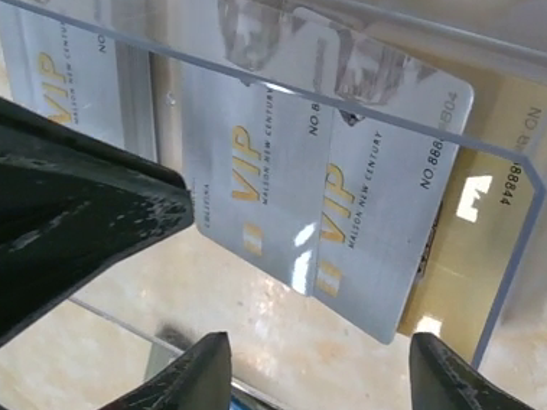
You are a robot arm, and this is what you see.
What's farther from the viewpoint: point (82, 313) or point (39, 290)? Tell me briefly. When point (82, 313) and point (39, 290) are compared by camera distance, the farther is point (82, 313).
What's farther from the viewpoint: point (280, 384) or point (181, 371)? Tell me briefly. When point (280, 384) and point (181, 371) are compared by camera distance, the farther is point (280, 384).
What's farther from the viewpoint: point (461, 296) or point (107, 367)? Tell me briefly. When point (461, 296) and point (107, 367) are compared by camera distance, the farther is point (107, 367).
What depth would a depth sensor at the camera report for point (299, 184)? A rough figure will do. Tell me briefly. Point (299, 184) appears at a camera distance of 19 cm.
